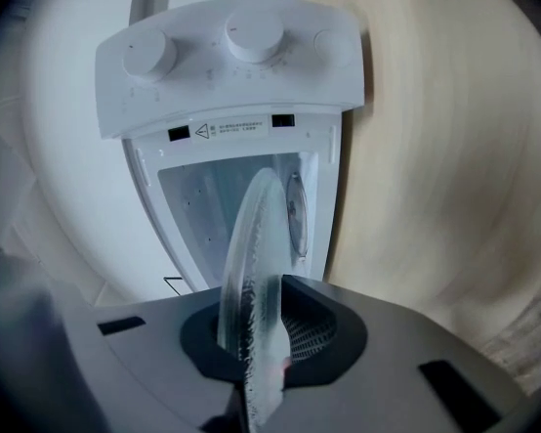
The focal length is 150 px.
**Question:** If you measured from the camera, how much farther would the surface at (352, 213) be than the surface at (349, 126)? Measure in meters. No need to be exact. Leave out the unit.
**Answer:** 0.03

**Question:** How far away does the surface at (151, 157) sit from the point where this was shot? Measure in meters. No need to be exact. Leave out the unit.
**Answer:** 0.13

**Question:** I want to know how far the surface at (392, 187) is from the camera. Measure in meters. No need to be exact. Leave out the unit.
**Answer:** 0.11

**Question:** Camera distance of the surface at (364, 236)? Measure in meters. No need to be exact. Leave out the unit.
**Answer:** 0.16

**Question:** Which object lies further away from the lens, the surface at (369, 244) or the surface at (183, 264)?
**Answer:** surface at (183, 264)

